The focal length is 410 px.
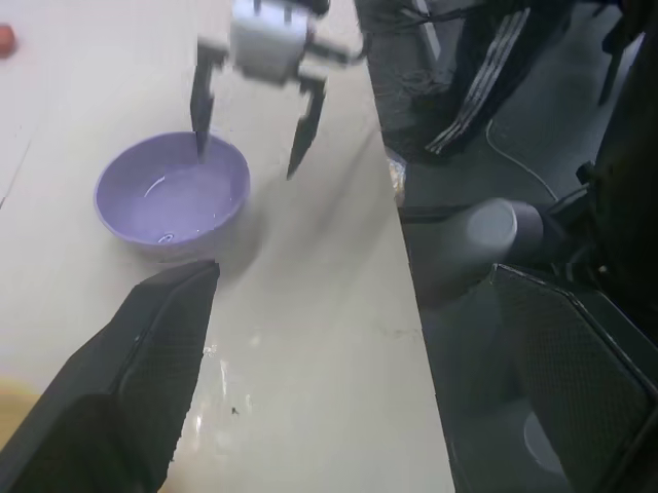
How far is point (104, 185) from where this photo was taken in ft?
1.11

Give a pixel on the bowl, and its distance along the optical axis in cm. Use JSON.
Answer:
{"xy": [174, 191], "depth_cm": 37.7}

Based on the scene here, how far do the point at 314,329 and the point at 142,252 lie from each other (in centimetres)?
17.5

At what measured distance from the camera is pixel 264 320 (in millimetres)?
344

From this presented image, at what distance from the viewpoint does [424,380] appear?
0.32 metres

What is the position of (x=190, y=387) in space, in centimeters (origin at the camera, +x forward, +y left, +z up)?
(8.1, 2.7, -2.8)

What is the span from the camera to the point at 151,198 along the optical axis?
37.1cm

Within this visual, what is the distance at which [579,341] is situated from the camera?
0.07 metres

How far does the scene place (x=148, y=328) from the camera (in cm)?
6.6

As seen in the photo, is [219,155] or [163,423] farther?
[219,155]

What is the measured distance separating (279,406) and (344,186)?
8.86 inches

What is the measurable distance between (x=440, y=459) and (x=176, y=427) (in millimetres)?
272

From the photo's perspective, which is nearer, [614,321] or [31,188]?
[614,321]

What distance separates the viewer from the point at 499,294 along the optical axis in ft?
0.31

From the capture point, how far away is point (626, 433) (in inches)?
2.37

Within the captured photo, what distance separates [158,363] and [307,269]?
305 millimetres

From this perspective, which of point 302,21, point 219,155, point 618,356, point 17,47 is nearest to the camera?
point 618,356

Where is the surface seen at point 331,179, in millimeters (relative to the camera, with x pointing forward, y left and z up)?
(426, -4, 72)
